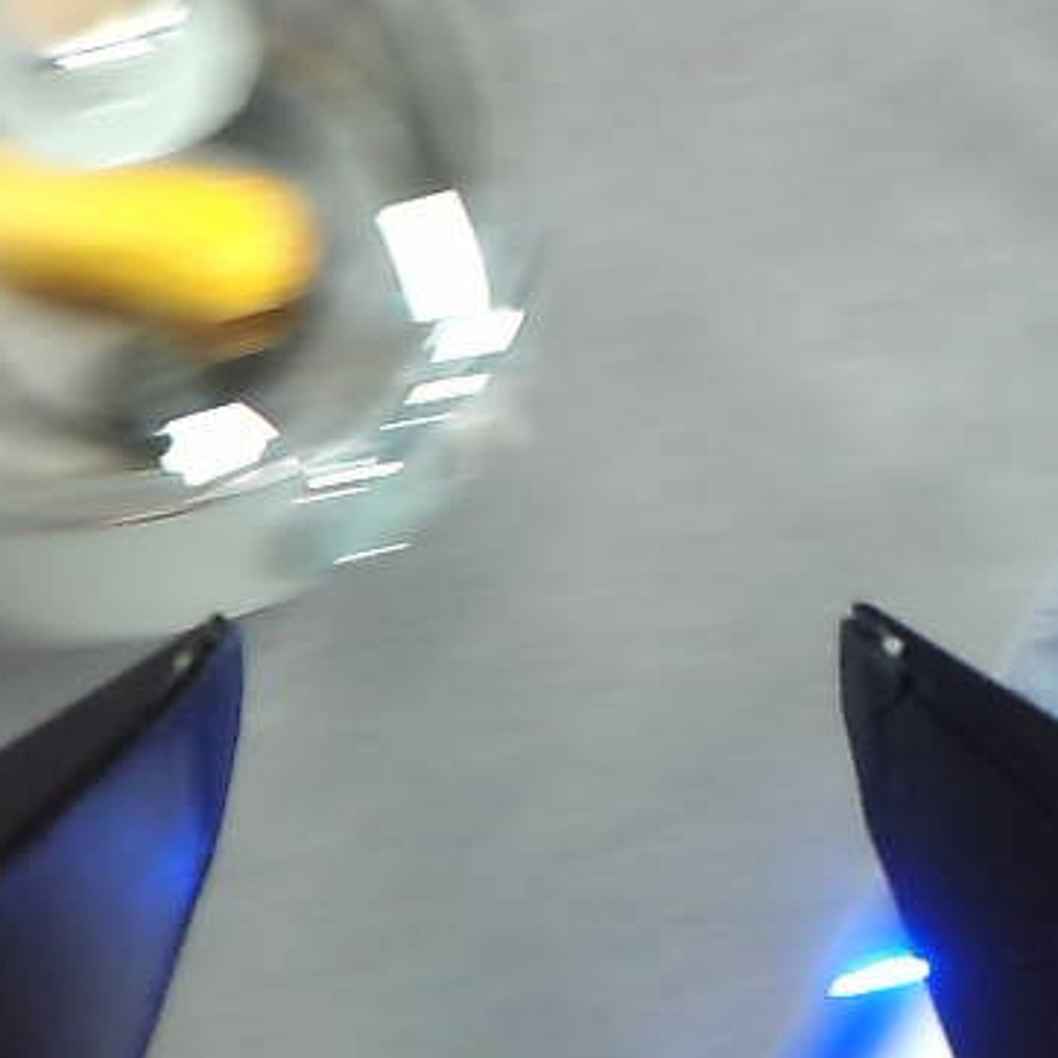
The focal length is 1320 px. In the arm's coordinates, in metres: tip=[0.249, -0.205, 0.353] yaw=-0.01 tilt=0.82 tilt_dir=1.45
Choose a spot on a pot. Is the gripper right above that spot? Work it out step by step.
Pot: pixel (54, 533)
Where the gripper would land: (424, 926)
Gap right in the picture: about -0.102 m
Gap up in the picture: about 0.083 m
Picture right, in the arm's axes = (cos(yaw), sin(yaw)) = (cos(-0.01), sin(-0.01)) = (1.000, -0.010)
Picture up, in the arm's axes = (-sin(yaw), cos(yaw)) = (0.010, 1.000)
Move = gap right * picture right + gap up * picture up = -0.102 * (1.000, -0.010) + 0.083 * (0.010, 1.000) = (-0.101, 0.084) m
Target = tip + move = (0.249, -0.205) + (-0.101, 0.084) = (0.148, -0.121) m
Length of the move = sqrt((-0.101)^2 + 0.084^2) = 0.131 m
Lined up (within 0.02 m)? 0.131 >= 0.02, so no
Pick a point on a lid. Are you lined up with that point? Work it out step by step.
Lid: pixel (97, 36)
Where the gripper would land: (424, 926)
Gap right in the picture: about -0.094 m
Gap up in the picture: about 0.191 m
Picture right, in the arm's axes = (cos(yaw), sin(yaw)) = (cos(-0.01), sin(-0.01)) = (1.000, -0.010)
Picture up, in the arm's axes = (-sin(yaw), cos(yaw)) = (0.010, 1.000)
Move = gap right * picture right + gap up * picture up = -0.094 * (1.000, -0.010) + 0.191 * (0.010, 1.000) = (-0.092, 0.192) m
Target = tip + move = (0.249, -0.205) + (-0.092, 0.192) = (0.157, -0.013) m
Length of the move = sqrt((-0.092)^2 + 0.192^2) = 0.213 m
Lined up (within 0.02 m)? 0.213 >= 0.02, so no
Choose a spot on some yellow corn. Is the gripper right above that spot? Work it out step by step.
Yellow corn: pixel (112, 235)
Where the gripper would land: (424, 926)
Gap right in the picture: about -0.093 m
Gap up in the picture: about 0.158 m
Picture right, in the arm's axes = (cos(yaw), sin(yaw)) = (cos(-0.01), sin(-0.01)) = (1.000, -0.010)
Picture up, in the arm's axes = (-sin(yaw), cos(yaw)) = (0.010, 1.000)
Move = gap right * picture right + gap up * picture up = -0.093 * (1.000, -0.010) + 0.158 * (0.010, 1.000) = (-0.091, 0.159) m
Target = tip + move = (0.249, -0.205) + (-0.091, 0.159) = (0.158, -0.046) m
Length of the move = sqrt((-0.091)^2 + 0.159^2) = 0.183 m
Lined up (within 0.02 m)? 0.183 >= 0.02, so no
